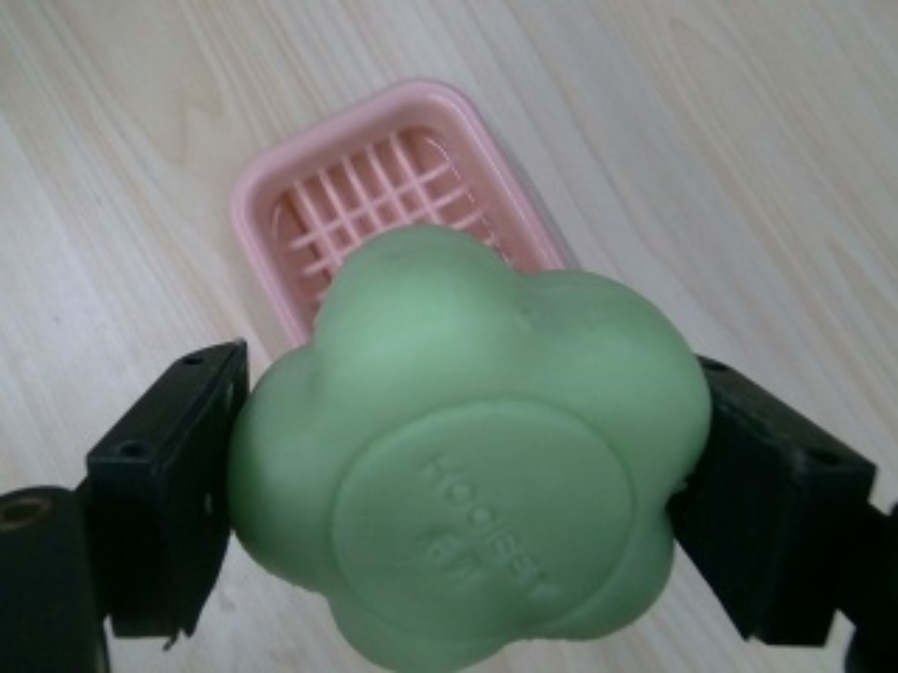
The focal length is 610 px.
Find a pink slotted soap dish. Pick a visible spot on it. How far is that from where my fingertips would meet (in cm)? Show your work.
Where the fingertips would meet: at (431, 371), depth: about 11.2 cm
Pink slotted soap dish: at (385, 192), depth: about 20.4 cm
Ahead = object depth - fingertip depth = 20.4 - 11.2 = 9.2 cm
Right of the fingertips: about -0.8 cm
Down from the fingertips: about -5.5 cm
Total distance = sqrt(ahead^2 + right^2 + down^2) = sqrt(9.2^2 + (-0.8)^2 + (-5.5)^2) = 10.7 cm
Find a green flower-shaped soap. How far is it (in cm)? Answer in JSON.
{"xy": [470, 455], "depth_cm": 7.0}
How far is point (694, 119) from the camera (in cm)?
22.2
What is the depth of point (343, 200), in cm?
20.2
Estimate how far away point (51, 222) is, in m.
0.222
